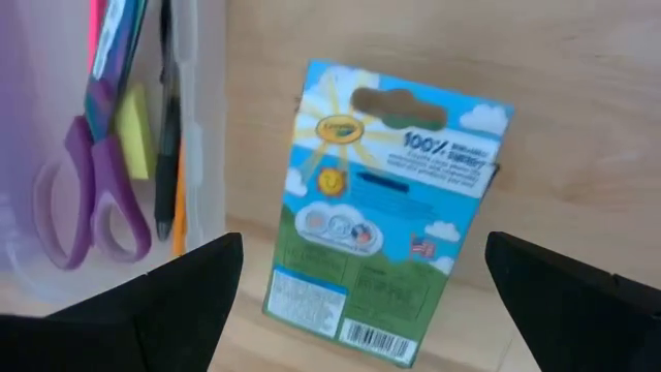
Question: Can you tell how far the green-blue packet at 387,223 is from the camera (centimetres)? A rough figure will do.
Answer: Roughly 12 centimetres

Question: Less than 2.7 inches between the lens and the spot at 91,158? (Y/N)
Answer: N

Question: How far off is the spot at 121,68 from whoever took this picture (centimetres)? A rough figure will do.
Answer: Roughly 15 centimetres

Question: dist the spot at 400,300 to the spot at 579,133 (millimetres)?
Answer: Roughly 91 millimetres

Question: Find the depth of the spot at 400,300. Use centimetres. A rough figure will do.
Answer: Roughly 13 centimetres

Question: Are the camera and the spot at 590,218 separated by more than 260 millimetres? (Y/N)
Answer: N

